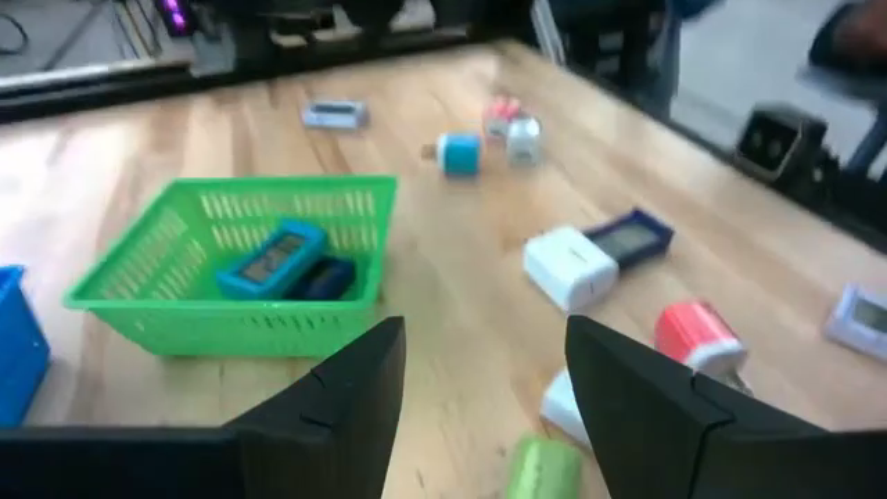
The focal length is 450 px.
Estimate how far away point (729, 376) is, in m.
0.220
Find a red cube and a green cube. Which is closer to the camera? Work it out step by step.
Red cube: at (696, 333), depth ≈ 21.8 cm
Green cube: at (543, 469), depth ≈ 17.3 cm
Compare the depths: 17.3 < 21.8
Closer to the camera: green cube
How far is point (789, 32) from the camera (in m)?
1.971
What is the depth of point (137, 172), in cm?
41.2
